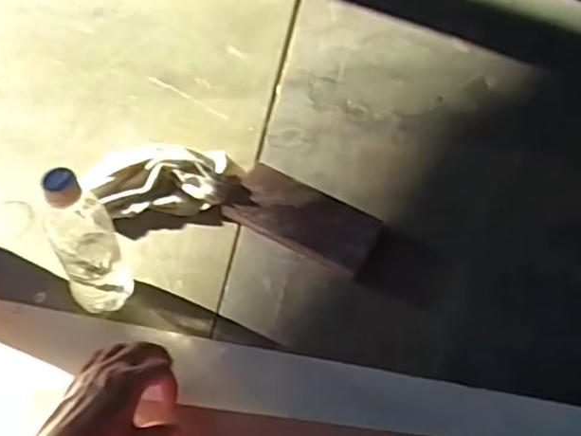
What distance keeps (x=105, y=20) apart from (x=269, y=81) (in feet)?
0.905

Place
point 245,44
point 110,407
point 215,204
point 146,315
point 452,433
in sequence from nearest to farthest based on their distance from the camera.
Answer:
point 110,407 → point 452,433 → point 146,315 → point 215,204 → point 245,44

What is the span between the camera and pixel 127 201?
0.707 m

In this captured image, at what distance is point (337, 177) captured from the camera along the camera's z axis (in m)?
0.750

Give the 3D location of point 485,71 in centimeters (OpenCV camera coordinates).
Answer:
(28.8, -21.6, 86.8)

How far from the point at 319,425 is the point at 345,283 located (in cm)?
16.3

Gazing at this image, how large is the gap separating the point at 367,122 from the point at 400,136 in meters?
0.050

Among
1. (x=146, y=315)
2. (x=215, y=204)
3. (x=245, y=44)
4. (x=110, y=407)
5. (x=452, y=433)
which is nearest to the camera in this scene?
(x=110, y=407)

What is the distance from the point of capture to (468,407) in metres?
0.574

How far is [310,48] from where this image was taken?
87.9cm

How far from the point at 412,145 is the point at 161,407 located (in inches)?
18.16

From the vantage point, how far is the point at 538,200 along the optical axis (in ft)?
2.588

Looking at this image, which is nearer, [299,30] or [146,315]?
[146,315]

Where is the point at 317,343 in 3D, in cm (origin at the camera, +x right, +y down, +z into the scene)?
(2.9, 13.3, 62.7)

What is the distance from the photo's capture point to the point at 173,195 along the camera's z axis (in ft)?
2.342

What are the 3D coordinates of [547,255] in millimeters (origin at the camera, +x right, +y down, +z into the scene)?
(299, 44, 683)

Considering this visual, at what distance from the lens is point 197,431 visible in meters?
0.548

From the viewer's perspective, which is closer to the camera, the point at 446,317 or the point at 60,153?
the point at 446,317

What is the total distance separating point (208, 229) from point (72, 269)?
164mm

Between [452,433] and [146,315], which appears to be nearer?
[452,433]

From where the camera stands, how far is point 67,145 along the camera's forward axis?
777 millimetres

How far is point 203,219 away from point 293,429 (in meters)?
0.271
